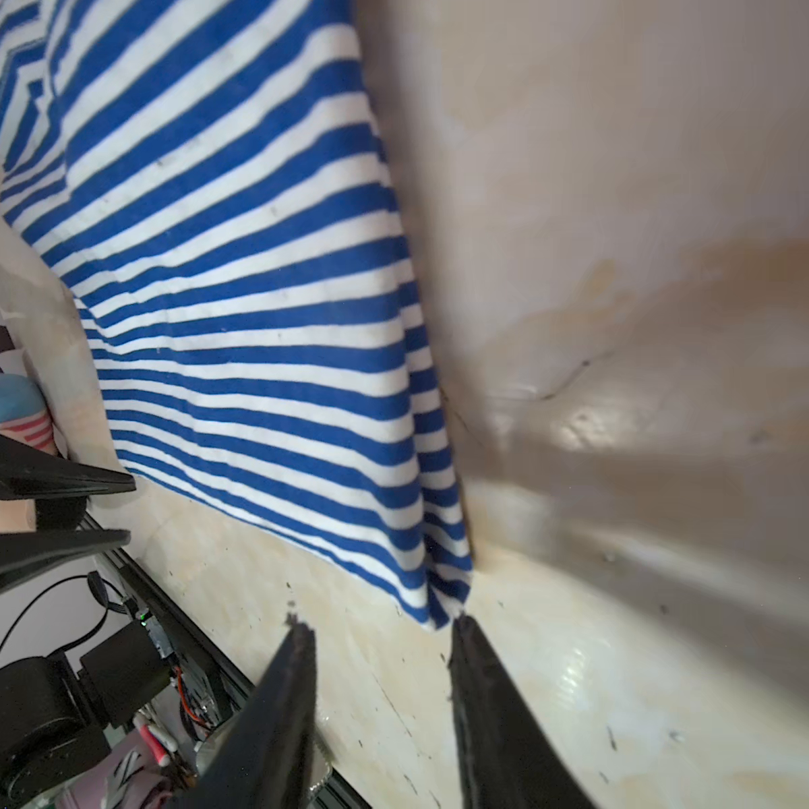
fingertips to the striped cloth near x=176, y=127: 47mm to the left, 92mm up, 50mm forward.
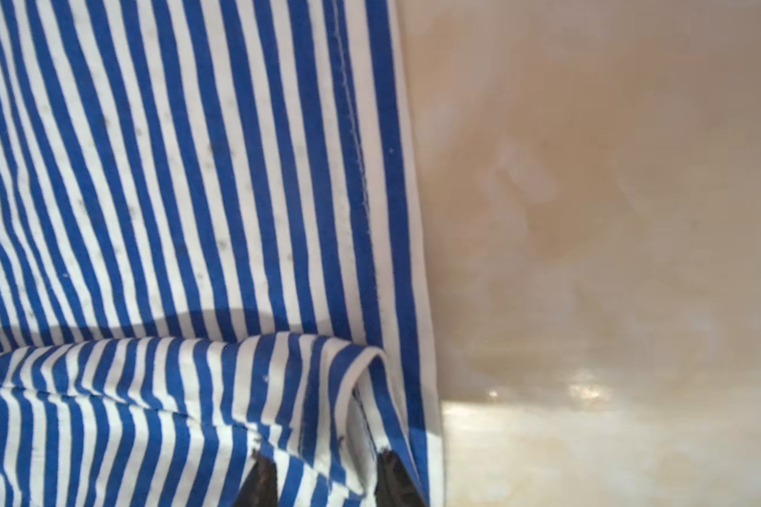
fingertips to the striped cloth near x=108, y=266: 71mm to the left, 31mm up, 46mm forward.
